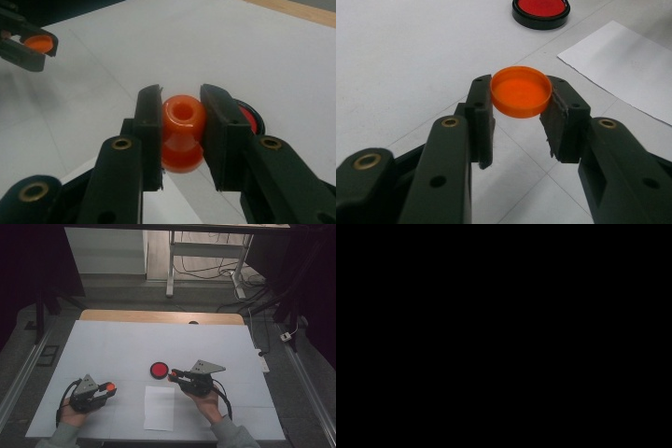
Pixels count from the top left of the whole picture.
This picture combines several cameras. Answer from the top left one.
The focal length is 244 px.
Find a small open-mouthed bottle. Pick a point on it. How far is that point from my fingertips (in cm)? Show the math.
Where the fingertips would meet: at (179, 105), depth ~ 11.2 cm
Small open-mouthed bottle: at (182, 131), depth ~ 8.9 cm
Forward = object depth - fingertip depth = 8.9 - 11.2 = -2.3 cm
Right of the fingertips ~ 0.0 cm
Down from the fingertips ~ 0.8 cm
Total distance = sqrt(forward**2 + right**2 + down**2) = sqrt((-2.3)**2 + 0.0**2 + 0.8**2) = 2.4 cm
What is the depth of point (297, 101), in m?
0.24
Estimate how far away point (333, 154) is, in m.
0.20
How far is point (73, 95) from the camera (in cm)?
29.1
